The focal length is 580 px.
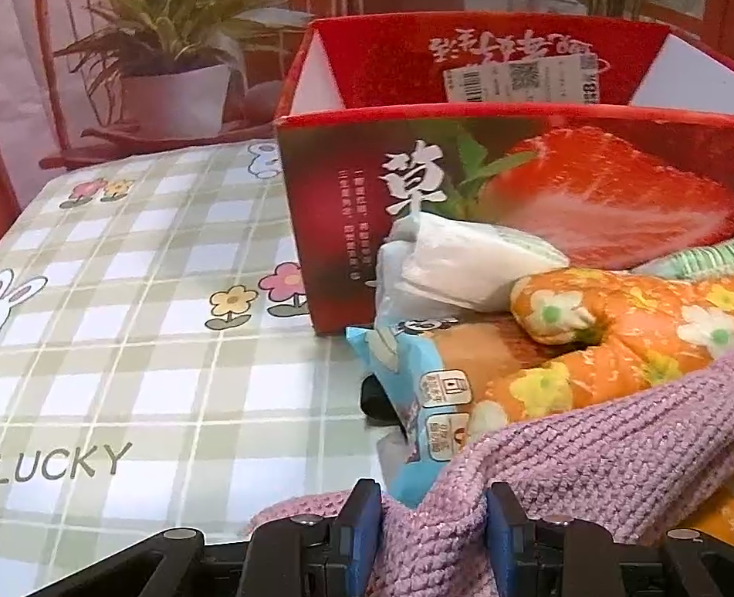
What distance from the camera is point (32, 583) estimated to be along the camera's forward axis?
20.7 cm

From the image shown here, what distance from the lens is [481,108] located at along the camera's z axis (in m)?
0.233

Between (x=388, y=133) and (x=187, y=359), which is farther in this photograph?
(x=187, y=359)

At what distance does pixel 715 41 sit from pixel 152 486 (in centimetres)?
67.5

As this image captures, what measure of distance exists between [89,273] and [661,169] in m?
0.371

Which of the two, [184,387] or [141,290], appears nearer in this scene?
[184,387]

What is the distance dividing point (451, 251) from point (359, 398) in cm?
8.8

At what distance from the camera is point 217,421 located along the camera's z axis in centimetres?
27.5

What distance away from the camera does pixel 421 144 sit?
0.243 m

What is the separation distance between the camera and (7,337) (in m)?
0.341

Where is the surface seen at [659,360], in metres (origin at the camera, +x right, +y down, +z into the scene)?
(0.104, 0.021, 0.187)

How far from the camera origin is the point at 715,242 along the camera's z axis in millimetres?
273

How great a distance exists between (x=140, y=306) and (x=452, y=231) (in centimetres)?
21.6

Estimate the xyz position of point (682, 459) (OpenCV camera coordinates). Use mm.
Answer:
(84, 42, 133)

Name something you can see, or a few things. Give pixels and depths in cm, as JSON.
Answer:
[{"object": "orange flowered cloth", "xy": [641, 330], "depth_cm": 19.5}, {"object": "blue snack packet", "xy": [425, 392], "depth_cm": 21.1}, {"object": "red strawberry box", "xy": [556, 184], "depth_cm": 25.4}, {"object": "checked tablecloth", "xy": [93, 377], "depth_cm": 30.5}, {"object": "pink knitted cloth", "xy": [603, 431], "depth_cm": 14.7}]

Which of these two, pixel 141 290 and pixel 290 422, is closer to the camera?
pixel 290 422

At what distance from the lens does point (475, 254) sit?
23.7 cm

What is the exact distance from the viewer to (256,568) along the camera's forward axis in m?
0.081
